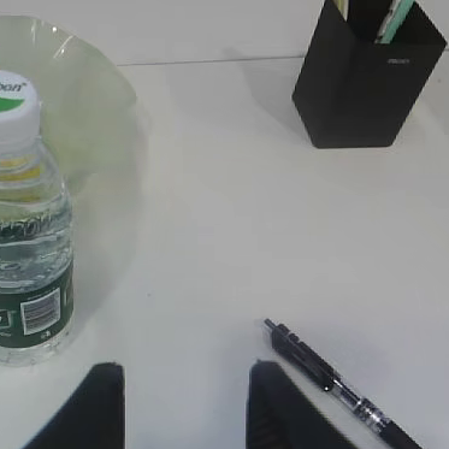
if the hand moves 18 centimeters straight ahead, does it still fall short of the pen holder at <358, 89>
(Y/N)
Y

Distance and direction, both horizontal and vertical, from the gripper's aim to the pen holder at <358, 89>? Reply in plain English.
The move is 13.6 centimeters to the right and 2.3 centimeters up.

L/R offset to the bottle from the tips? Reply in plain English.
Maybe 7.4 centimeters to the left.

